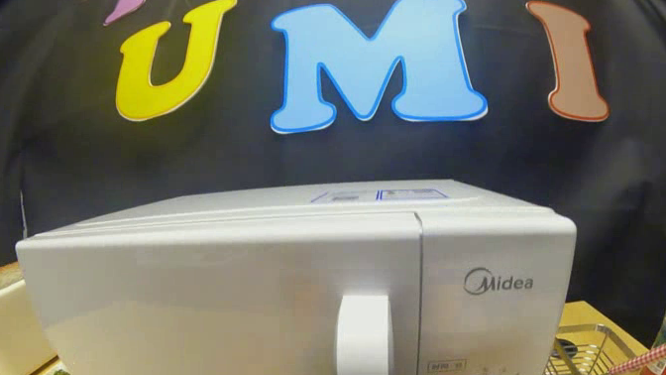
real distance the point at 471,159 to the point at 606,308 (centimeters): 42.3
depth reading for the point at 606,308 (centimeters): 41.2
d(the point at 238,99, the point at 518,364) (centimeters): 59.3
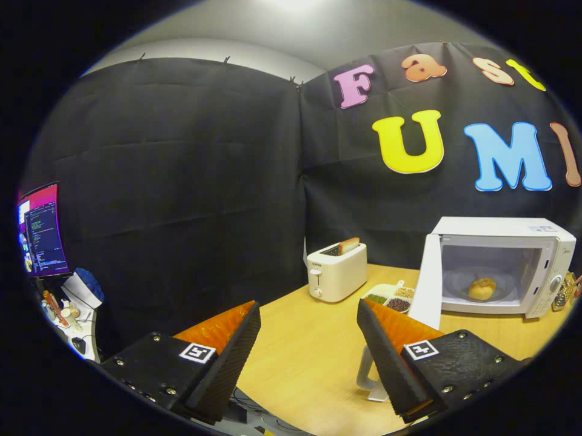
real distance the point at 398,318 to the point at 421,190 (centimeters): 74.0
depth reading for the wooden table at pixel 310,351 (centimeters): 33.4
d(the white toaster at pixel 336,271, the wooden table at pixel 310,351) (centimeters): 25.5
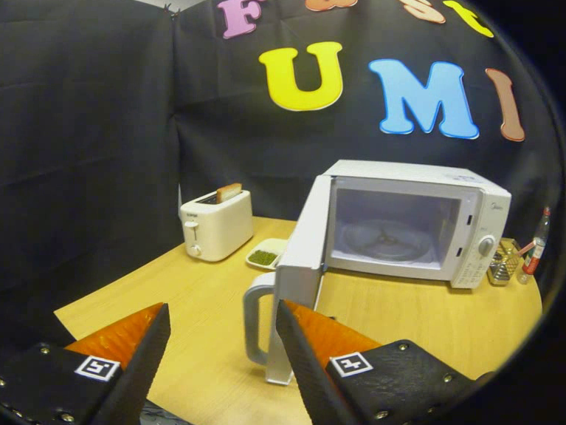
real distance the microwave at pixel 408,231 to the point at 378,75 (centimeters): 56.9
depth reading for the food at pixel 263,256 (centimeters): 62.7
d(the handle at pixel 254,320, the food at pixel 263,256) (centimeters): 40.6
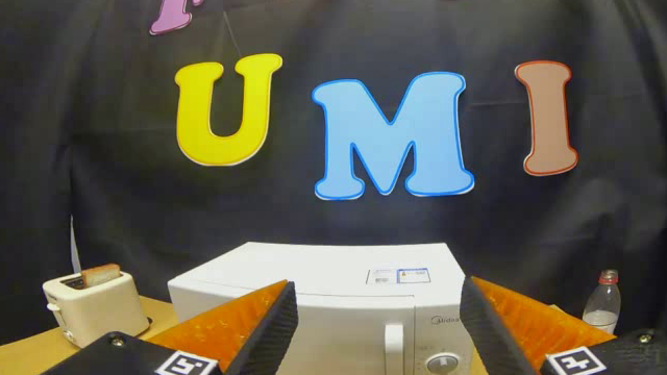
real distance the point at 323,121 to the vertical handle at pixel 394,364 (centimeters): 59.1
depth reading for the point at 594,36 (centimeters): 58.8
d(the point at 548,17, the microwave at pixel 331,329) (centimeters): 89.4
